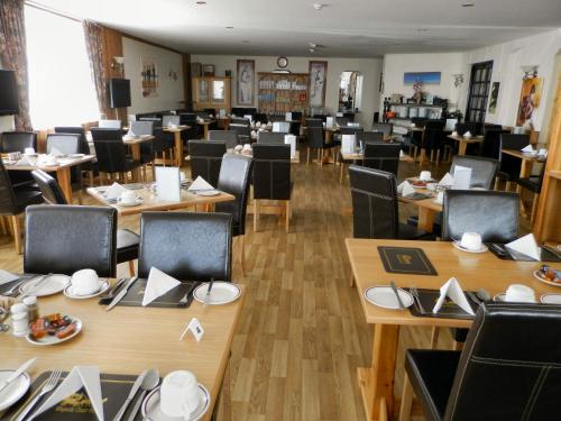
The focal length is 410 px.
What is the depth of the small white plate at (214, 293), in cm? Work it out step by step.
Edges: (193, 293), (241, 293)
Physical size ≈ 17.9 cm
Size in pixels = 241 - 193 = 48 px
Distance = focal length · physical size / size in pixels = 410 · 17.9 / 48 = 152.9 cm
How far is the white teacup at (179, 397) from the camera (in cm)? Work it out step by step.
Edges: (179, 369), (179, 417)
Physical size ≈ 11.1 cm
Size in pixels = 417 - 369 = 48 px
Distance = focal length · physical size / size in pixels = 410 · 11.1 / 48 = 94.8 cm
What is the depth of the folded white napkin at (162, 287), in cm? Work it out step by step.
Edges: (163, 271), (143, 306)
Physical size ≈ 14.9 cm
Size in pixels = √((163 - 143)² + (306 - 271)²) = 40 px
Distance = focal length · physical size / size in pixels = 410 · 14.9 / 40 = 152.7 cm
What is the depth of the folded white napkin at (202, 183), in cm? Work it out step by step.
Edges: (188, 188), (214, 188)
Physical size ≈ 20.1 cm
Size in pixels = 214 - 188 = 26 px
Distance = focal length · physical size / size in pixels = 410 · 20.1 / 26 = 317.0 cm
